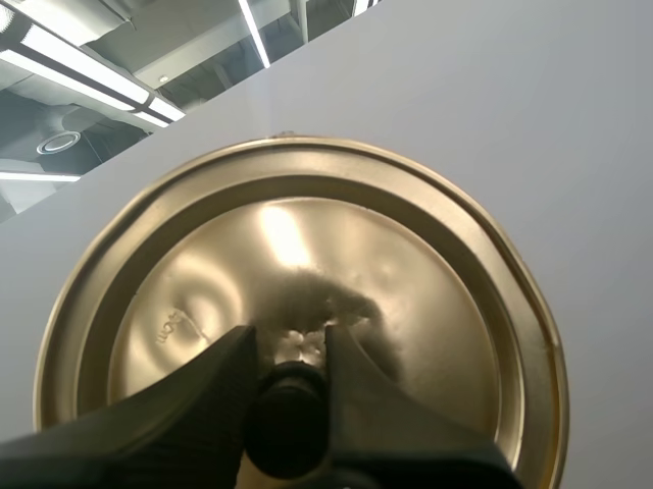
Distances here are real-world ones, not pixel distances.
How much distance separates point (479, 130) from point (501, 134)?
20 mm

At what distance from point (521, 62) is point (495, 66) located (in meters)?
0.02

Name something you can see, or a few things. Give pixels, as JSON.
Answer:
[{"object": "gold lid", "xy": [305, 234]}]

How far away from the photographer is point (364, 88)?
36.4cm

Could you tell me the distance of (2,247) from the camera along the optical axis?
1.172ft

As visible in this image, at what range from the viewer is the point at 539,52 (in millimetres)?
358

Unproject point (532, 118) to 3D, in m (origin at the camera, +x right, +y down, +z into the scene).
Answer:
(0.174, -0.110, 0.347)

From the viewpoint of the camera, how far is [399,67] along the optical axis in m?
0.36

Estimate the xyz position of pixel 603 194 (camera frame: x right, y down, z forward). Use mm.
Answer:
(227, -42, 331)

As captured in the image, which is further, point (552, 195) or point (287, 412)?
point (552, 195)

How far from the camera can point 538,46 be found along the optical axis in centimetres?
35.9

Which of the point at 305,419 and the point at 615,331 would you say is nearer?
the point at 305,419

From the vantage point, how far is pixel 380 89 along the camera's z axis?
36.3 centimetres

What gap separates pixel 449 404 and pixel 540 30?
1.214 ft

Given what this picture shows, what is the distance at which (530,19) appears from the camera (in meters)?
0.37

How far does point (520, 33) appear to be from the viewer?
363 millimetres

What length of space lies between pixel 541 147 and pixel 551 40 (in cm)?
10.6
